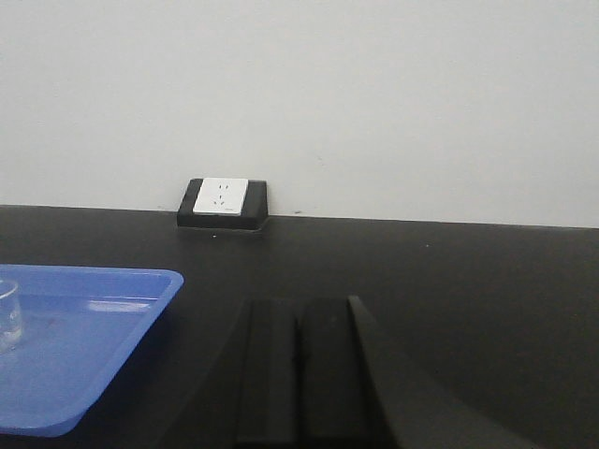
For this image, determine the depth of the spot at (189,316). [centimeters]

51.9 centimeters

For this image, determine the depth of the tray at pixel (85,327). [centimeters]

49.4 centimeters

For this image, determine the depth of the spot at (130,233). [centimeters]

78.7 centimeters

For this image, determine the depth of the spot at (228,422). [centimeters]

7.2 centimeters

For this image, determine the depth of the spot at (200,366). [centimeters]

43.1 centimeters

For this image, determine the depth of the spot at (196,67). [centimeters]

83.4 centimeters

